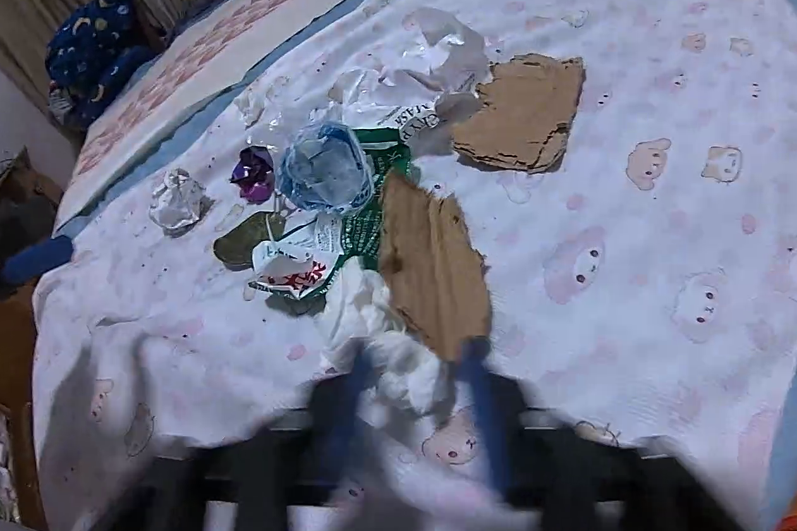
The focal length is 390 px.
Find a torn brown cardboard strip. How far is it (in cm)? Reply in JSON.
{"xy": [434, 262], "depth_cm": 15.9}
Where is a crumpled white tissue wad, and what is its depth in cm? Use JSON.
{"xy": [409, 363], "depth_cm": 12.7}
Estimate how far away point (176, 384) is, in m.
0.148
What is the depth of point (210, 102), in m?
0.464
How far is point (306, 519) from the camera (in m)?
0.110
